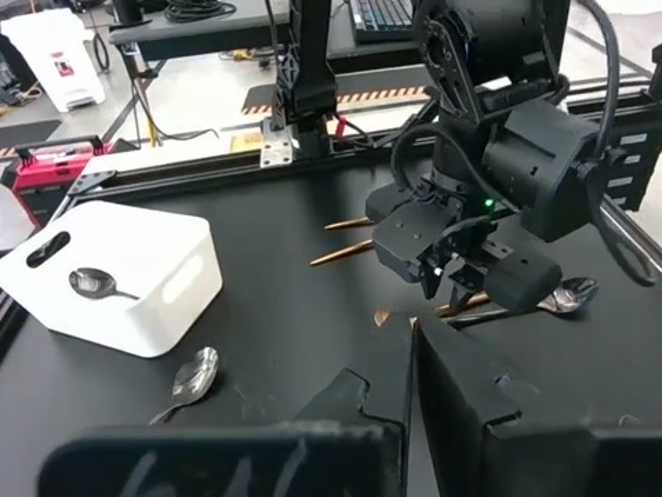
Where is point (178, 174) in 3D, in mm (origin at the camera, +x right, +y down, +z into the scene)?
(-243, -119, 745)

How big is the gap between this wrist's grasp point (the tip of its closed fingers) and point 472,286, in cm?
28.0

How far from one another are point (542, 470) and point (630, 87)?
933 millimetres

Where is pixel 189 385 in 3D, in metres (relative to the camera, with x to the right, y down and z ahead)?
(-0.127, 0.125, 0.418)

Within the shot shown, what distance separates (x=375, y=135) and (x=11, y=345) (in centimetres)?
55.2

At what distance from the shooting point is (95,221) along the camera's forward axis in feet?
1.82

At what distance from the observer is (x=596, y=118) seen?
2.226 ft

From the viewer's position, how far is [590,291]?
41.4 cm

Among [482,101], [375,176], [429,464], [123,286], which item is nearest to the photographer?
[482,101]

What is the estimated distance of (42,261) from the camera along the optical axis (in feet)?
1.73

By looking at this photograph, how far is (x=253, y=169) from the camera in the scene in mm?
712

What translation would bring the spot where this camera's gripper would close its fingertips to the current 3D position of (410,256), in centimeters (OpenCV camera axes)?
(3.9, -1.4, 22.0)

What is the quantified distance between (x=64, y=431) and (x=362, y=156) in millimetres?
509

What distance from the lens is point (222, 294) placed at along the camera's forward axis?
52.3 cm

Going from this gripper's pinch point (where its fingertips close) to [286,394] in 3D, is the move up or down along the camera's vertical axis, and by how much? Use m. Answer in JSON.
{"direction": "down", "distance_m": 0.112}

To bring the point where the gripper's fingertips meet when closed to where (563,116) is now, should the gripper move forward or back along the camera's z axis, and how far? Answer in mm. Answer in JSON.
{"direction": "forward", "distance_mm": 152}

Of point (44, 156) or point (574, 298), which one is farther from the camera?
point (44, 156)

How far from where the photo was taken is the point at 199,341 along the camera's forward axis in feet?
1.56

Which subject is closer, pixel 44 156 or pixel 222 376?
pixel 222 376

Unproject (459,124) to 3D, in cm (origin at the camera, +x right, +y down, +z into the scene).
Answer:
(9.1, -8.7, 30.7)

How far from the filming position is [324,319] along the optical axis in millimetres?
470

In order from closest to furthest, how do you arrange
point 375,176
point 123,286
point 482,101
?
1. point 482,101
2. point 123,286
3. point 375,176

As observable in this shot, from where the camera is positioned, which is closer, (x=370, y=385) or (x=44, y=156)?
(x=370, y=385)

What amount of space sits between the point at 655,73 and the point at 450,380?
0.86 m

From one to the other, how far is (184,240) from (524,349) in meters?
0.37

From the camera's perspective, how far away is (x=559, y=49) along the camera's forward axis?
2.025ft

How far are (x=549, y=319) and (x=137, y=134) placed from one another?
301.8cm
